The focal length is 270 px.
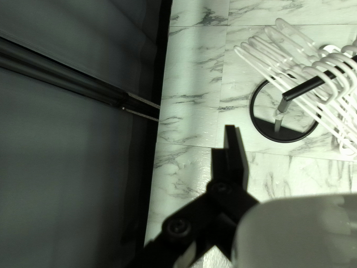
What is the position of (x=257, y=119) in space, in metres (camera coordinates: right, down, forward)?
(0.186, -0.034, 0.628)

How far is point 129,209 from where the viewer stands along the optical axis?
820mm

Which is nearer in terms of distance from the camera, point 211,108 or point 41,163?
point 41,163

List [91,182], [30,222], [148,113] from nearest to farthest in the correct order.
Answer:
[30,222], [91,182], [148,113]

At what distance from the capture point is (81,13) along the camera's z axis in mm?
595

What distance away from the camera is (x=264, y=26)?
2.111 ft

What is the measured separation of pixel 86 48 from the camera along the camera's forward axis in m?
0.611

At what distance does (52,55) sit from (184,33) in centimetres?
33.0

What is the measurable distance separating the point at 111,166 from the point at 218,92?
33.5 cm

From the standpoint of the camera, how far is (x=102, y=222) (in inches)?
27.59

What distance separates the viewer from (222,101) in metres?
0.664

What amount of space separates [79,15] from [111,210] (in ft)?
1.543

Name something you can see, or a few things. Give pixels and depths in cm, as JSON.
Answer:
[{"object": "rack", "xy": [306, 88], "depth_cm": 27.8}]

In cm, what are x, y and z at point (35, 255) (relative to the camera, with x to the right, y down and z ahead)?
(-26.0, 22.3, 51.7)

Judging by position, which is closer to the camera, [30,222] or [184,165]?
[30,222]

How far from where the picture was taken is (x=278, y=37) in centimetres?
62.9

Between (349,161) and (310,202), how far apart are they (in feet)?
1.913

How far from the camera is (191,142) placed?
679mm
